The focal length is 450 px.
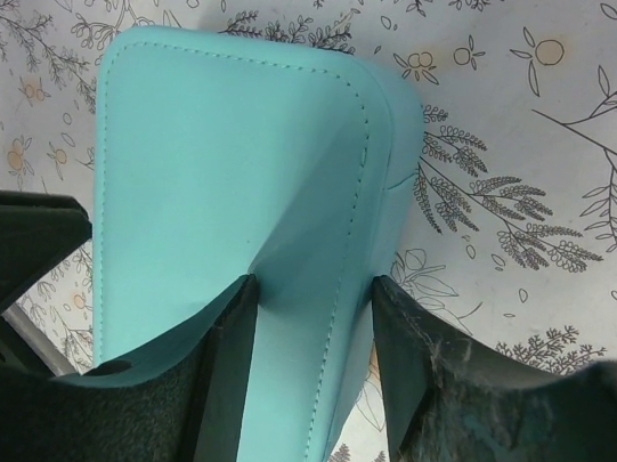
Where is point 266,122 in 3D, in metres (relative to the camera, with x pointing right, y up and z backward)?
(-0.012, 0.032, -0.131)

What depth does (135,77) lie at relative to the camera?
0.481ft

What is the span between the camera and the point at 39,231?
17.0cm

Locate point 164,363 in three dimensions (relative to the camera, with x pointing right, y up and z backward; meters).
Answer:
(-0.025, -0.023, -0.077)

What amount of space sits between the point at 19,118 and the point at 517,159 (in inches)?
10.47

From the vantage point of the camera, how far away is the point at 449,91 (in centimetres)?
15.9

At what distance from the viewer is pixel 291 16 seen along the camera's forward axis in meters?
0.18

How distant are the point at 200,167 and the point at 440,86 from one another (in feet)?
0.29

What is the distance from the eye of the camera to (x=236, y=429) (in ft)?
0.35

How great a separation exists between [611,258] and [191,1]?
19.5 centimetres

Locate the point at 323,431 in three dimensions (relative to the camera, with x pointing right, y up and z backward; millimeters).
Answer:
(5, -69, -152)

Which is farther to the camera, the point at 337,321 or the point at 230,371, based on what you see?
the point at 337,321

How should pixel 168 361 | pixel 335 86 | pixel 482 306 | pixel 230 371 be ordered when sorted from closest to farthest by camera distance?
pixel 168 361
pixel 230 371
pixel 335 86
pixel 482 306

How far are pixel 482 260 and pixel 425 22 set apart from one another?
0.294 feet

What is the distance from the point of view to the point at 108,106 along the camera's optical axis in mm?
154

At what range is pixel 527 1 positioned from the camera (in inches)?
5.58

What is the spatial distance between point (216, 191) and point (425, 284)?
0.301ft

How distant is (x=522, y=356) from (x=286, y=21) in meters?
0.16

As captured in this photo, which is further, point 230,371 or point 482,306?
point 482,306

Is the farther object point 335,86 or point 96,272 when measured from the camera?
point 96,272

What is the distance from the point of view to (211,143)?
140 millimetres

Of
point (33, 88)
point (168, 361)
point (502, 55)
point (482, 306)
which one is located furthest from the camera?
point (33, 88)

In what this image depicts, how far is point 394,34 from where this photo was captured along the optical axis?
0.531 feet
